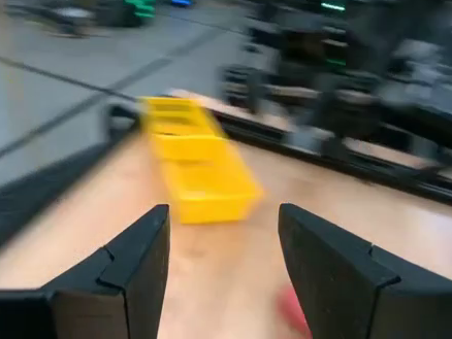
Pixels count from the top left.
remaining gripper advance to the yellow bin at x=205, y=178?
40.8 centimetres.
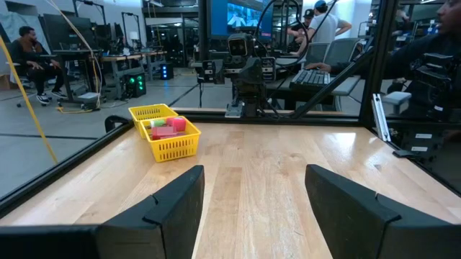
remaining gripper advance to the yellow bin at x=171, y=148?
35.6 centimetres.
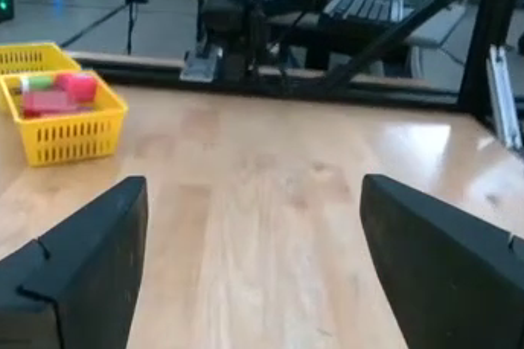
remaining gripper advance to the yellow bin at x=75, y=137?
35.6 centimetres.
